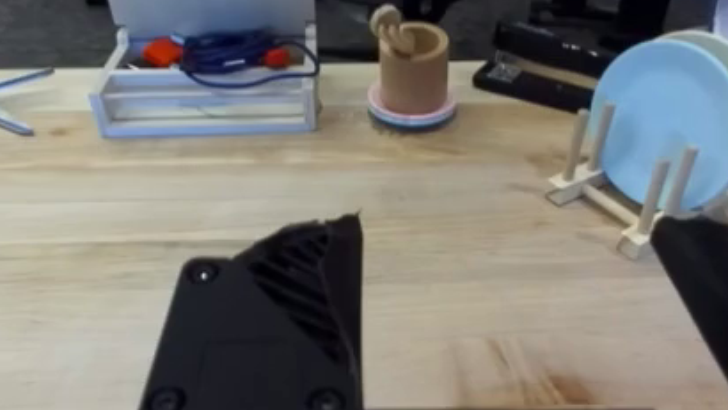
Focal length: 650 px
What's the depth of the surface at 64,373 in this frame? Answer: 36.2cm.
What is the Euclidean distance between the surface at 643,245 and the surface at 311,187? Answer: 23.7cm.
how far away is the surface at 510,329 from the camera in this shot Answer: 38.2cm.
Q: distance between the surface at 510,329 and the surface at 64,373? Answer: 25.4cm.
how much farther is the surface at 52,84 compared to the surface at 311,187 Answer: 13.3cm.
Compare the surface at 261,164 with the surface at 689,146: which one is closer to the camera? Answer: The surface at 689,146.
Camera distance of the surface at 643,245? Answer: 42.2cm.
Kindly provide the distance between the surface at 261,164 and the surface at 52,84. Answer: 26.2cm.
